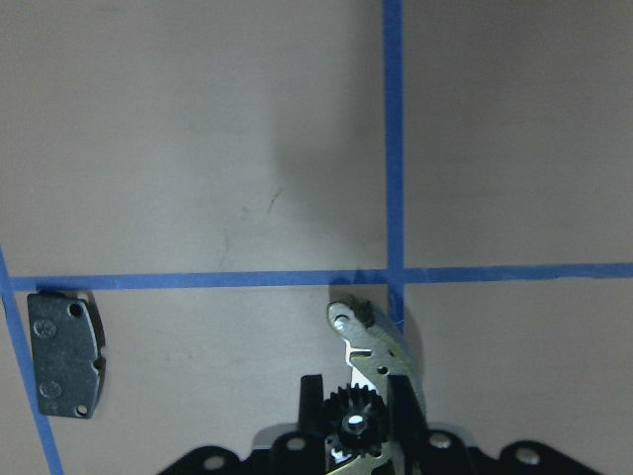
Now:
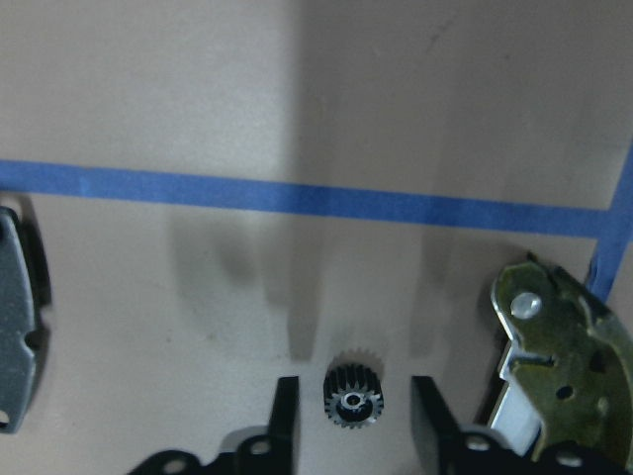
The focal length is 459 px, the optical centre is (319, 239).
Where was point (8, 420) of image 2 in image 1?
[86, 411]
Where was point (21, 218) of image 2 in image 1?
[88, 303]
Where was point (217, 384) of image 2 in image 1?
[197, 382]
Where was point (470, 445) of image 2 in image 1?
on the gripper
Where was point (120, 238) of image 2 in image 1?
[137, 308]
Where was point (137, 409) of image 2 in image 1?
[156, 401]
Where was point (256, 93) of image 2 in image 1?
[194, 233]
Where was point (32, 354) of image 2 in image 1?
[97, 372]
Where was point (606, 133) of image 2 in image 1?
[372, 231]
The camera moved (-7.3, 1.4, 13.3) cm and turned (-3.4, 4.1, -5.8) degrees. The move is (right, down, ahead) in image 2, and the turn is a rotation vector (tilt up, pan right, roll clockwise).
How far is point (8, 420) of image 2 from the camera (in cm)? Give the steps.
In image 1: (86, 411)
Lens distortion: small
With the camera's turn undone = (86, 411) rotated by (3.4, -4.1, 5.8) degrees = (33, 361)
Shift in y = 361 - 420 = -59 px
Pixels from centre = 361 - 239 = 122 px
Depth = (focal length * move down - pixels from centre * move ahead) / shift = (459 * 1.4 - 122 * 13.3) / (-59) = (642.6 - 1622.6) / (-59) = -980 / (-59) = 16.6 cm
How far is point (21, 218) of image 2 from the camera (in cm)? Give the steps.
In image 1: (88, 303)
Lens distortion: small
With the camera's turn undone = (88, 303) rotated by (3.4, -4.1, 5.8) degrees = (42, 251)
Shift in y = 251 - 218 = 33 px
Pixels from centre = 251 - 239 = 12 px
Depth = (focal length * move down - pixels from centre * move ahead) / shift = (459 * 1.4 - 12 * 13.3) / 33 = (642.6 - 159.6) / 33 = 483 / 33 = 14.6 cm
